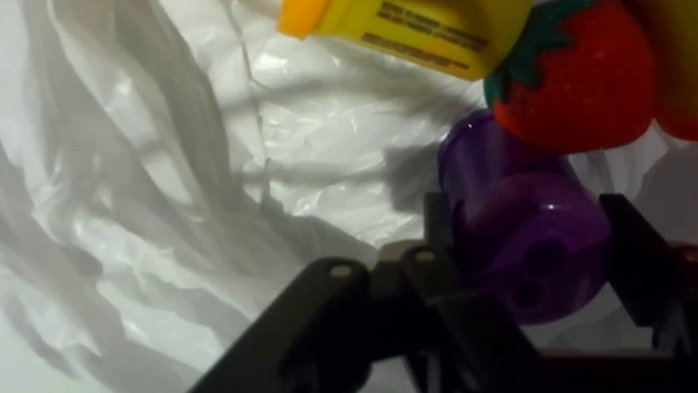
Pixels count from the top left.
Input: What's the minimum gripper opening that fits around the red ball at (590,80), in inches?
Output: ~1.7 in.
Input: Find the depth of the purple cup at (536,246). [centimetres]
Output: ~14.0 cm.
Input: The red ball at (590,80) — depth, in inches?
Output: ~5.5 in.
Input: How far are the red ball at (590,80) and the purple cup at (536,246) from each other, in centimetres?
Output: ~4.4 cm.
